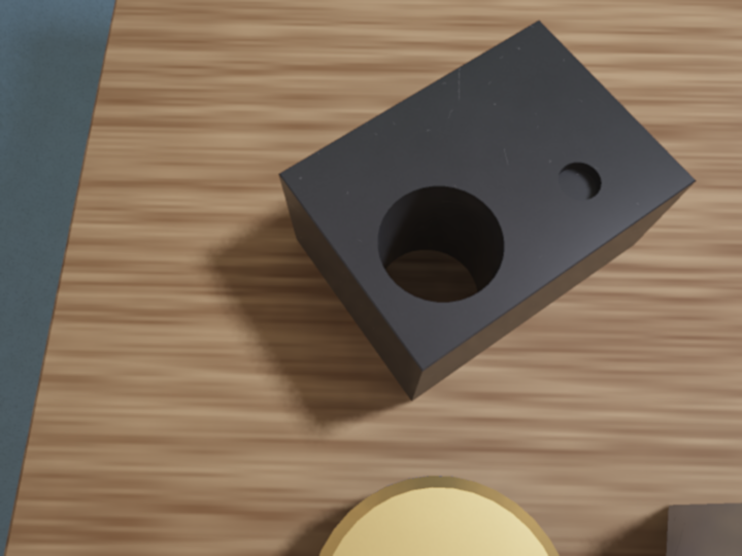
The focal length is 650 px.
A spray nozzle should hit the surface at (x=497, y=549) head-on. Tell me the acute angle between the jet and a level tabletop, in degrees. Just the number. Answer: 90
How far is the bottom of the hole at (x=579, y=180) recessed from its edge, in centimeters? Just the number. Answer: 0.5
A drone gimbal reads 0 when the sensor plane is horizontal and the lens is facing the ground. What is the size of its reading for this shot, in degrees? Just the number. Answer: 20
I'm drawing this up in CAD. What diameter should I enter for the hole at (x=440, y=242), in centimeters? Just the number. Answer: 4.2
